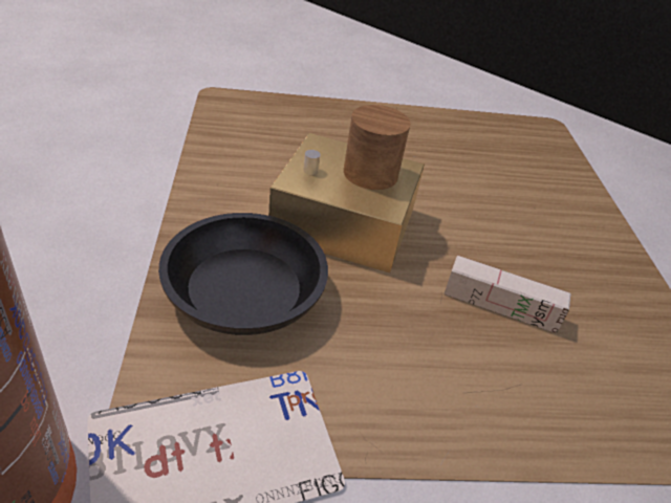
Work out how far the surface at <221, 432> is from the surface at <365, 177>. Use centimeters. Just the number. 14.0
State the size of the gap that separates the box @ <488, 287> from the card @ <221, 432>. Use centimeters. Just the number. 8.6
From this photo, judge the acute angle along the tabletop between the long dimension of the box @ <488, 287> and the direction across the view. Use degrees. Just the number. 21
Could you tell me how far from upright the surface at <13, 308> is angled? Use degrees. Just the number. 0
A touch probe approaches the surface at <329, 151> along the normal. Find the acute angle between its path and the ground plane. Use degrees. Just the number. 90
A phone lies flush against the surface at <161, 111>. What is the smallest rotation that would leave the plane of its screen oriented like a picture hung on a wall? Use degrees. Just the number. 90
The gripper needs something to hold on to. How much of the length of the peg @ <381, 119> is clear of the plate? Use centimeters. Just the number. 3.2
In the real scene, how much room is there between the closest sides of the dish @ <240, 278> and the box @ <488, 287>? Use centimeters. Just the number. 6.0
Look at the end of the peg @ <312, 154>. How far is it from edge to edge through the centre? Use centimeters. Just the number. 0.8
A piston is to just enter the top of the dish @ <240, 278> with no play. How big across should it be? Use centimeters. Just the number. 6.8
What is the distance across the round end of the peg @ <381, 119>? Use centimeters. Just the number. 2.9
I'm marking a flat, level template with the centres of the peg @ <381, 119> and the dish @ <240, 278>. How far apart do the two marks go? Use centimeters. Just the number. 8.6
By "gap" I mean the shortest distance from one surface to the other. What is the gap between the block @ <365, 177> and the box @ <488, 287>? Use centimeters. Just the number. 2.9
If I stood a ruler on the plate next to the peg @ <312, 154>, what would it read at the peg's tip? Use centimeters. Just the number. 1.0
